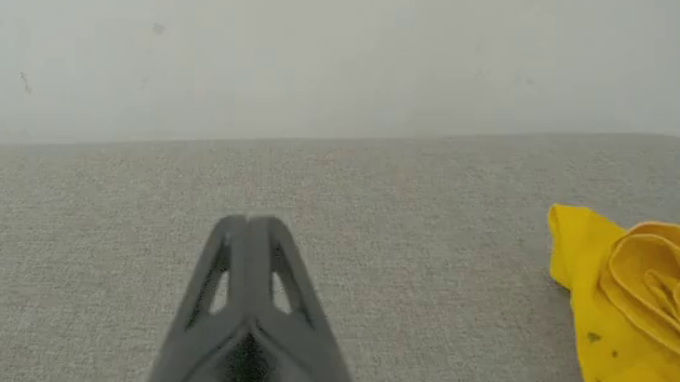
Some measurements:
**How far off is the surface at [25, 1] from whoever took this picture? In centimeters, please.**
about 46.8 cm

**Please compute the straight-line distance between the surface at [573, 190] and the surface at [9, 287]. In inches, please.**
about 12.1 in

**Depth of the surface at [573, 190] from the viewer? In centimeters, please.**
about 37.7 cm

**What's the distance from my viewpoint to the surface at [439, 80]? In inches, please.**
about 21.3 in

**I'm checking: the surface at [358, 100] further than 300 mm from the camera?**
yes

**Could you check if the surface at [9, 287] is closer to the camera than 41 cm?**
yes

